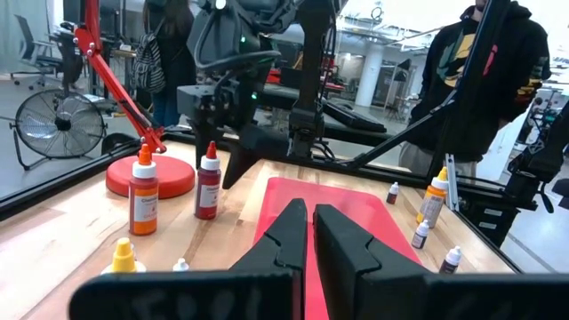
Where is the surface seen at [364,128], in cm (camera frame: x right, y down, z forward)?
(27.5, -12.3, 102.8)

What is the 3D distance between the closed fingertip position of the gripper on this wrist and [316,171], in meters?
0.65

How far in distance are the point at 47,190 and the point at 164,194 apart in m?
0.16

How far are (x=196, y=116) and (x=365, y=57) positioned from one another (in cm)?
448.7

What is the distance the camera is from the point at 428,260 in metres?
0.46

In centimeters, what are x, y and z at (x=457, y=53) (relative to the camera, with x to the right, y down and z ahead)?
(64.4, -41.2, 107.6)

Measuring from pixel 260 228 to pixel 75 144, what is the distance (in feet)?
7.88

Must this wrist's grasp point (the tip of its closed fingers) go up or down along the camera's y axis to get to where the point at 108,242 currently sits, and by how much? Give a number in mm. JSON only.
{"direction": "down", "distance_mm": 80}

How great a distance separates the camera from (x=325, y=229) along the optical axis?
0.271 feet

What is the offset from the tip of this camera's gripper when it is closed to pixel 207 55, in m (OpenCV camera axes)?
(-0.101, -0.142, 0.219)

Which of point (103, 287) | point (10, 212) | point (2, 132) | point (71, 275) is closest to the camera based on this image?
point (103, 287)

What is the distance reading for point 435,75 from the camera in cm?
116.5

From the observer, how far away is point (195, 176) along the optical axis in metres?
0.55

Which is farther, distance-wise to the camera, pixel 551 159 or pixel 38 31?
pixel 38 31

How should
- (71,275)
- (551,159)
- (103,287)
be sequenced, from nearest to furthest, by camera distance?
(103,287) < (71,275) < (551,159)

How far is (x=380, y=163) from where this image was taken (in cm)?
86.7

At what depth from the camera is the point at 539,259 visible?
89.73 inches

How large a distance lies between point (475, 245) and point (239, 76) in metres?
0.50

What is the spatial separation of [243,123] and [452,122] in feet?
1.87

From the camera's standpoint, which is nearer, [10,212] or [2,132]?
[10,212]

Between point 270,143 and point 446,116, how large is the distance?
562 mm

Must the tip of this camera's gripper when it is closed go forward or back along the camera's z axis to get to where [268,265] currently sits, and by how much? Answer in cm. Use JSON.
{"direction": "back", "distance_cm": 5.1}

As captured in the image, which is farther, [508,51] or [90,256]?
[508,51]

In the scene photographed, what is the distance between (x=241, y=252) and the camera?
0.38 meters

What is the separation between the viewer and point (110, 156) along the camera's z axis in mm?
586

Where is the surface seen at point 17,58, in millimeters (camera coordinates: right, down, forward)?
(-3611, -1402, 3820)

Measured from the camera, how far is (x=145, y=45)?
6.651 feet
